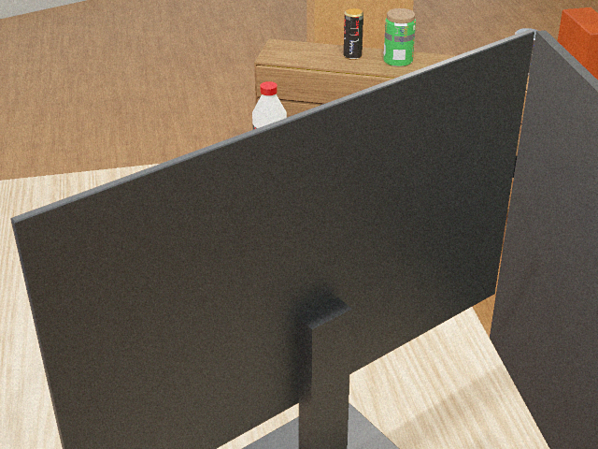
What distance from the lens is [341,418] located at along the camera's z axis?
42.53 inches

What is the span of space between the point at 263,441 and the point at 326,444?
5.22 inches

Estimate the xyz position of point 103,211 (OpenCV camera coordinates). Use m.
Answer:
(-0.162, -0.010, 0.760)

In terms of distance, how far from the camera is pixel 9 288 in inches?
57.76

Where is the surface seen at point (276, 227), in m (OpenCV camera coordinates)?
(-0.022, 0.003, 0.898)

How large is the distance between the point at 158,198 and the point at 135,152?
2.450m

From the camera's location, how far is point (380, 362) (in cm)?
132.5

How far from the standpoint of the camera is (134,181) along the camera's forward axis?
765 mm

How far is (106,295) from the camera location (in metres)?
0.805

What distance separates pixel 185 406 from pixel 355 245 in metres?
0.245

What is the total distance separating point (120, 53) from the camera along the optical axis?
3854mm

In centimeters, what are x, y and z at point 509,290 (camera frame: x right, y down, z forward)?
(47.7, 14.9, 208.1)

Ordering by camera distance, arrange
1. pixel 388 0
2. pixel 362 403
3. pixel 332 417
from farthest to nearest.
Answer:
pixel 388 0 → pixel 362 403 → pixel 332 417

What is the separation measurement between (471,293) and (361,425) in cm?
22.7

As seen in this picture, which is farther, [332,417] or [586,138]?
[586,138]

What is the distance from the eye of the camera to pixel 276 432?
1.204m

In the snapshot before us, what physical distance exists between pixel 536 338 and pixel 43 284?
1414 mm

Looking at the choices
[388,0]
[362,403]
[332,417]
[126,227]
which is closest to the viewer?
[126,227]

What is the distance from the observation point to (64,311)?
784 millimetres

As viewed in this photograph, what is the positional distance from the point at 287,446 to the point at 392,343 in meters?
0.201

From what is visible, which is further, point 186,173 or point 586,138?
point 586,138

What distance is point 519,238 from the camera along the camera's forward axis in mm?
1993
